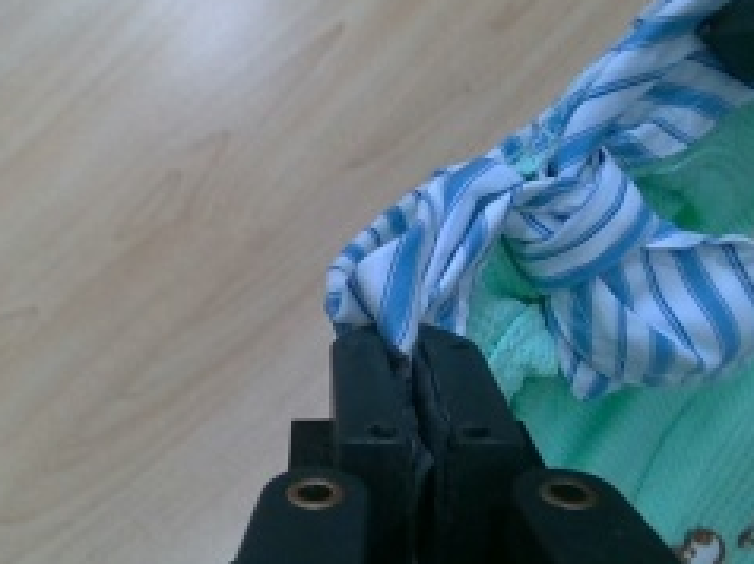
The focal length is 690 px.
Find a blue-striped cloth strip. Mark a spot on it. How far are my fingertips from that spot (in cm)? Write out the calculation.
Where the fingertips would meet: pixel (385, 391), depth: about 11.4 cm
Blue-striped cloth strip: pixel (670, 299), depth: about 11.3 cm
Forward = object depth - fingertip depth = 11.3 - 11.4 = -0.1 cm
Right of the fingertips: about 4.7 cm
Down from the fingertips: about -1.5 cm
Distance = sqrt(forward^2 + right^2 + down^2) = sqrt((-0.1)^2 + 4.7^2 + (-1.5)^2) = 4.9 cm
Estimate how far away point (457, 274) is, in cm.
9.4
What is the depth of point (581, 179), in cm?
10.3
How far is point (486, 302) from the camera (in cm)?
12.4
